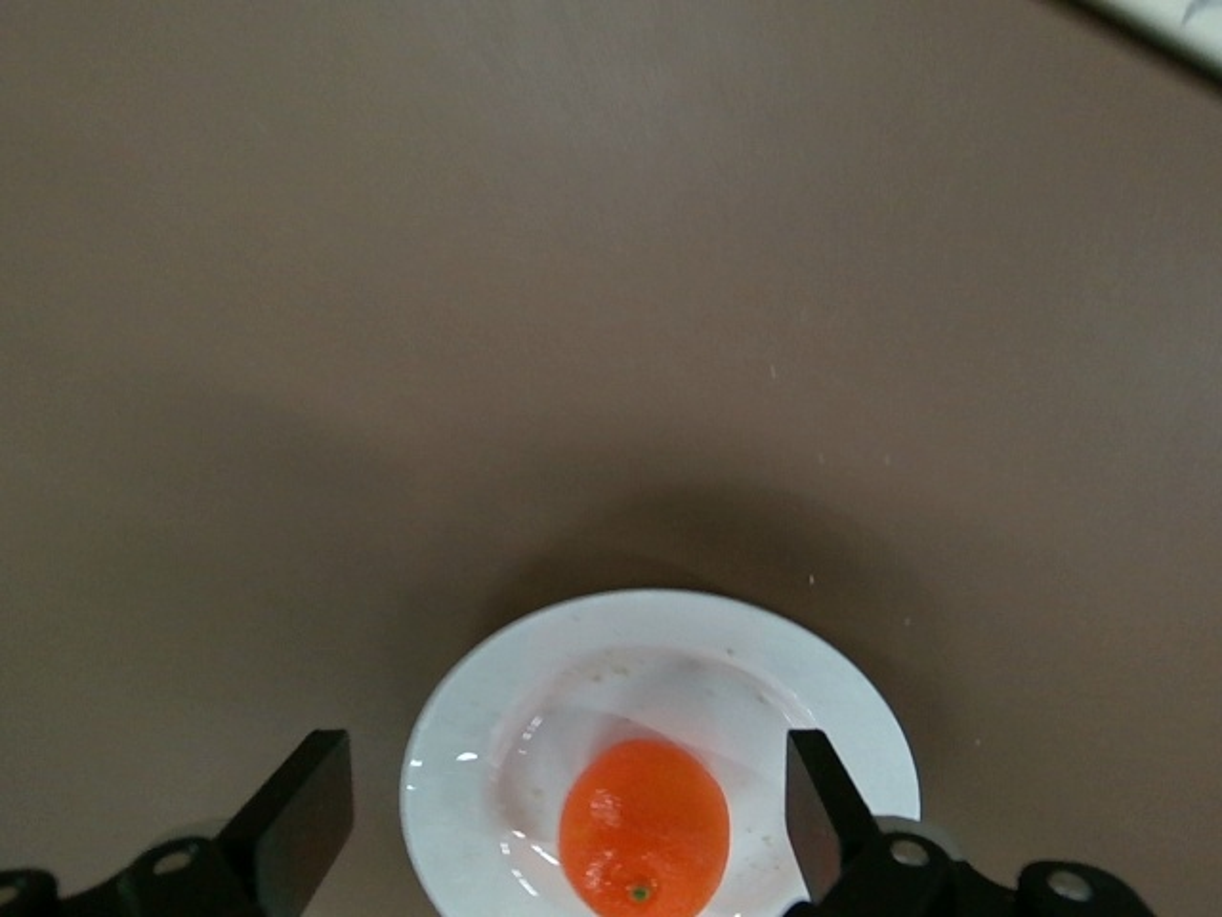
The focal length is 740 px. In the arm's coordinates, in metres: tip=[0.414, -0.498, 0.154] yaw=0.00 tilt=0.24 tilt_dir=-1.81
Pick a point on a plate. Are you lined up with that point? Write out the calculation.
Plate: at (480, 709)
Spot straight below the gripper: (613, 496)
Error right in the picture ≈ -0.058 m
Error up in the picture ≈ -0.090 m
Picture right, in the arm's axes = (cos(yaw), sin(yaw)) = (cos(0.00), sin(0.00)) = (1.000, 0.000)
Picture up, in the arm's axes = (-sin(yaw), cos(yaw)) = (0.000, 1.000)
Move = error right × picture right + error up × picture up = -0.058 × (1.000, 0.000) + (-0.090) × (0.000, 1.000) = (-0.058, -0.090) m
Goal = tip + move = (0.414, -0.498) + (-0.058, -0.090) = (0.356, -0.588) m
Distance to move = √((-0.058)² + (-0.090)²) = 0.107 m
Lined up (within 0.02 m)? 0.107 ≥ 0.02, so no
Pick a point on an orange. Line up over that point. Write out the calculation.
Orange: at (644, 828)
Spot straight below the gripper: (613, 496)
Error right in the picture ≈ 0.013 m
Error up in the picture ≈ -0.124 m
Picture right, in the arm's axes = (cos(yaw), sin(yaw)) = (cos(0.00), sin(0.00)) = (1.000, 0.000)
Picture up, in the arm's axes = (-sin(yaw), cos(yaw)) = (0.000, 1.000)
Move = error right × picture right + error up × picture up = 0.013 × (1.000, 0.000) + (-0.124) × (0.000, 1.000) = (0.013, -0.124) m
Goal = tip + move = (0.414, -0.498) + (0.013, -0.124) = (0.427, -0.622) m
Distance to move = √(0.013² + (-0.124)²) = 0.125 m
Lined up already (within 0.02 m)? 0.125 ≥ 0.02, so no
